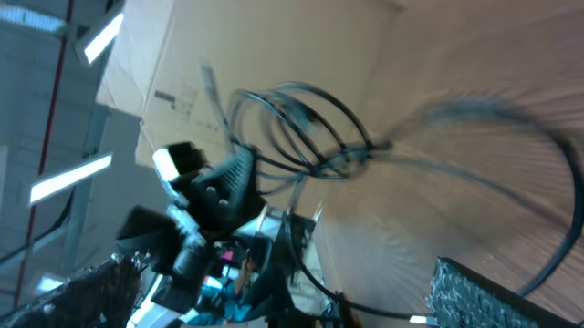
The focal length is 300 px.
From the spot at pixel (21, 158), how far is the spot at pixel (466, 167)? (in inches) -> 152.4 inches
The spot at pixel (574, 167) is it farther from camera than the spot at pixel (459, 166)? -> No
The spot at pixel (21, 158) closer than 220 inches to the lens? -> Yes
